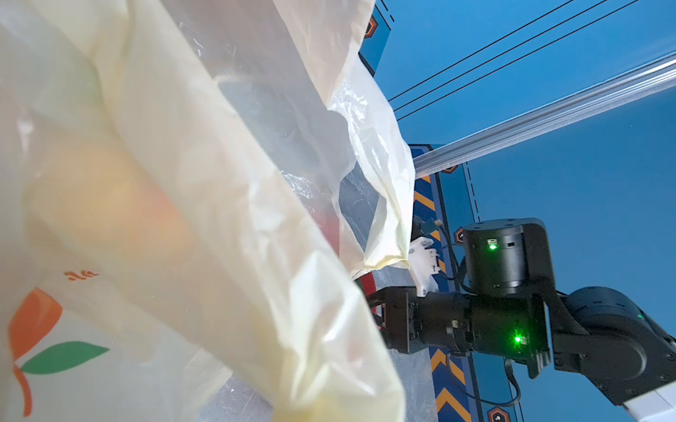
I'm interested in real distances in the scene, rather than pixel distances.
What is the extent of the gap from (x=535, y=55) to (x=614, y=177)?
29.4 centimetres

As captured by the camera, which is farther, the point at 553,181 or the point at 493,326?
the point at 553,181

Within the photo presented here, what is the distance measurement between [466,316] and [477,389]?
52.4cm

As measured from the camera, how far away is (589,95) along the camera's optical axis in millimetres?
763

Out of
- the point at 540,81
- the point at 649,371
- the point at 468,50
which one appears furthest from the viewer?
the point at 540,81

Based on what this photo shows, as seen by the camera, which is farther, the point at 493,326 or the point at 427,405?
the point at 427,405

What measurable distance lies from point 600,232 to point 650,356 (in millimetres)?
552

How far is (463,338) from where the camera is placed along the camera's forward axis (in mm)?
331

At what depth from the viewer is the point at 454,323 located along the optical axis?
334 millimetres

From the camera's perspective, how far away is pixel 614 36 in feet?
2.141

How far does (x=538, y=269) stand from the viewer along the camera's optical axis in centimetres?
30.0

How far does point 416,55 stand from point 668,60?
1.605 feet

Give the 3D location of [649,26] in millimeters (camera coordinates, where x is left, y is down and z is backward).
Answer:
(-547, -301, -644)

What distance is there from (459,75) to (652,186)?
42.4 centimetres

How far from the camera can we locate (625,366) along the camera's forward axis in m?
0.253

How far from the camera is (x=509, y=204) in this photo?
0.819 meters

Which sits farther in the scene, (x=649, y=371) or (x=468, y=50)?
(x=468, y=50)

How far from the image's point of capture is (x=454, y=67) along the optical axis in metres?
0.684

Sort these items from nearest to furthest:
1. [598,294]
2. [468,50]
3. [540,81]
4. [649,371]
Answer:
[649,371], [598,294], [468,50], [540,81]

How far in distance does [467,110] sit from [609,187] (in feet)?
1.059

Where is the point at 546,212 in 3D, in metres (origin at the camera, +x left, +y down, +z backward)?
(-0.466, 0.007, -0.772)

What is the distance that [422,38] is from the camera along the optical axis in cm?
61.9

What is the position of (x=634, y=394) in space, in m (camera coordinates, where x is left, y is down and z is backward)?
(-0.225, 0.133, -0.258)
